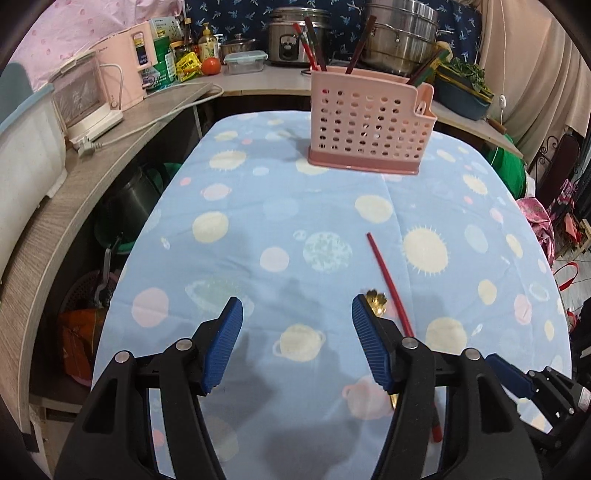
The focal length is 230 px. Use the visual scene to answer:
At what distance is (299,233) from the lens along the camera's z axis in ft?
0.83

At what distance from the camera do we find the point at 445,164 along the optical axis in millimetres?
357

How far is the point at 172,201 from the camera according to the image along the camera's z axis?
0.937 ft

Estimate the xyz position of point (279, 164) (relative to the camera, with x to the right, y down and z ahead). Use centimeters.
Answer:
(-2.6, -11.3, 33.3)

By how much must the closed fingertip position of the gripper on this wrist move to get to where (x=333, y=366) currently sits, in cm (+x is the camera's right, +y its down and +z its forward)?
(3.2, 7.2, 3.8)

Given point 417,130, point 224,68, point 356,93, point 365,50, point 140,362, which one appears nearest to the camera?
point 140,362

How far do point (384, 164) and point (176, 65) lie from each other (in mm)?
906

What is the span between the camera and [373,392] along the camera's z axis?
152 millimetres

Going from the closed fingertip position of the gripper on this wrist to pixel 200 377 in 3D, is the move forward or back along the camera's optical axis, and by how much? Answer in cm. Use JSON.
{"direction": "back", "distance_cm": 6.9}

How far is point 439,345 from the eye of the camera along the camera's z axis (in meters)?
0.17

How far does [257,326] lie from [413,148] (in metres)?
0.32

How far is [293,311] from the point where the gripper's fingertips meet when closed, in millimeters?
75

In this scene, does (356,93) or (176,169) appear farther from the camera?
(176,169)

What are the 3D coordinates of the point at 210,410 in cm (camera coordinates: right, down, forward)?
(-7.1, 14.3, 14.0)

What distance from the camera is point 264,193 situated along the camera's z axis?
0.29m

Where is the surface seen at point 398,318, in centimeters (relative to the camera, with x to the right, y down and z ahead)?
(9.7, 7.5, 19.2)

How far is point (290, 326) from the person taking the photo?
190 mm

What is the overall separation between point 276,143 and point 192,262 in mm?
257

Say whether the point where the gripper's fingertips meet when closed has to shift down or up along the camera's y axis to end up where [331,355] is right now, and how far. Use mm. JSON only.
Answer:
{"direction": "down", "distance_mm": 64}

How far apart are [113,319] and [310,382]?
0.22 metres

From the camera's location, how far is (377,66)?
0.58 metres

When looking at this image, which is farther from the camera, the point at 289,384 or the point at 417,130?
the point at 417,130

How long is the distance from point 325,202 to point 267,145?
0.557ft

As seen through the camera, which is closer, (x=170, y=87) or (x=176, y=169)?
(x=170, y=87)

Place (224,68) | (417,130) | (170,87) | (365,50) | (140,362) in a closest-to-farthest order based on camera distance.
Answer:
(140,362), (417,130), (170,87), (365,50), (224,68)

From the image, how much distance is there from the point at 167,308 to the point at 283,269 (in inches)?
4.95

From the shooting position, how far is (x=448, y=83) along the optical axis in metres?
0.48
